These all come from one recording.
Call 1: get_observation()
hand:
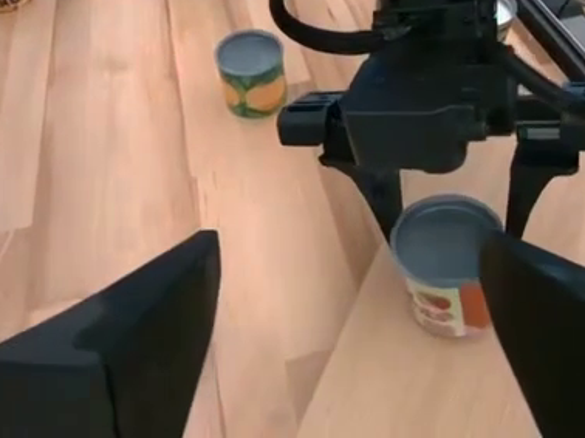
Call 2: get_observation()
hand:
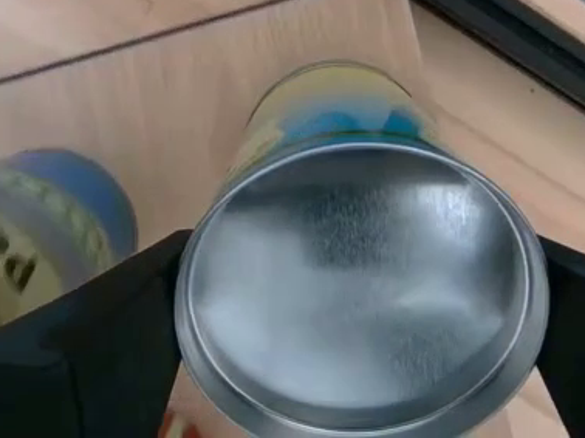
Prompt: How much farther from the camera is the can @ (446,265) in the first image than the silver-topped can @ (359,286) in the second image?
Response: 19.2 cm

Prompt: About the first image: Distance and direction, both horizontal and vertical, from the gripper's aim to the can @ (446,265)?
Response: right 6.8 cm; down 10.0 cm

